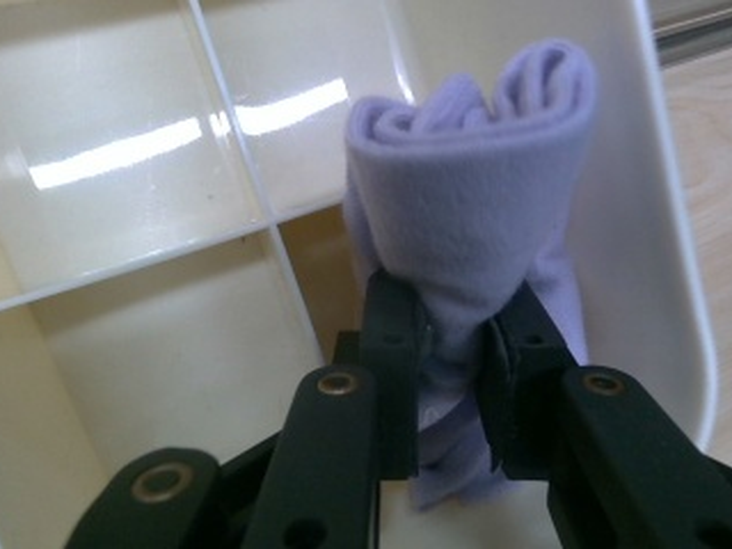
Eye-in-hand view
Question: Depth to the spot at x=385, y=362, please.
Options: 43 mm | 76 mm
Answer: 76 mm

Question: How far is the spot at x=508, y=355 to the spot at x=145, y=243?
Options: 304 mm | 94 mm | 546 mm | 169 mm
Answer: 94 mm

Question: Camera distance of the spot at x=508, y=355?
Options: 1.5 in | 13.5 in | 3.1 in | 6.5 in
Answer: 3.1 in

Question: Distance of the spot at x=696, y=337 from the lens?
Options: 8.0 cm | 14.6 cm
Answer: 8.0 cm

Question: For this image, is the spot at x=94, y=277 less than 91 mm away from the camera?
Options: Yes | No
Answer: No

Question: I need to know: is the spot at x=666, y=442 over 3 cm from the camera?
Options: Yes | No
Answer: Yes

